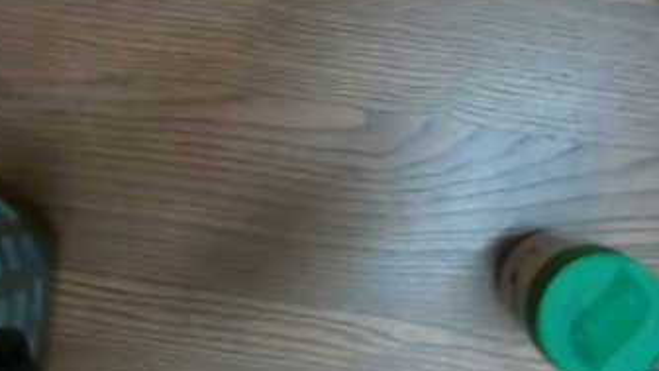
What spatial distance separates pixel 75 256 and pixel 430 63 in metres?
0.246

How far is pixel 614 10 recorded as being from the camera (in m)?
0.377

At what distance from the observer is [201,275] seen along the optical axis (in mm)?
394

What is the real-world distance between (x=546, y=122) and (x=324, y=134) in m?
0.135

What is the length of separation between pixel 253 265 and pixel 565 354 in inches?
7.23

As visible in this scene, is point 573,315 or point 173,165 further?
point 173,165

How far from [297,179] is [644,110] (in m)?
0.216

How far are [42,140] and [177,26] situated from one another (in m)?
0.108

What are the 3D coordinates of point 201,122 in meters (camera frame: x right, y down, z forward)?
(-0.078, -0.039, 0.390)

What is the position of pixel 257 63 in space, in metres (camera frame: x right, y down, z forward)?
(-0.043, -0.074, 0.387)

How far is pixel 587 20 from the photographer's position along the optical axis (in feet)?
1.240

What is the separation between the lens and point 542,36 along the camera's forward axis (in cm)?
38.0

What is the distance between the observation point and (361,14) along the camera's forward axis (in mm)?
383

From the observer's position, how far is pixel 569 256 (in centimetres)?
31.3

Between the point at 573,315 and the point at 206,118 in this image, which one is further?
the point at 206,118

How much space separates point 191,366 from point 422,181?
0.180m

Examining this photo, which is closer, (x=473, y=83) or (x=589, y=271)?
(x=589, y=271)

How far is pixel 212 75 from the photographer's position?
1.273ft

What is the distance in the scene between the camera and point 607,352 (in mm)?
303

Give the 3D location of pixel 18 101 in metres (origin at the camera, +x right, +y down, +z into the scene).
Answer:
(-0.191, -0.052, 0.393)

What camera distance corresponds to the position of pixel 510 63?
381 mm
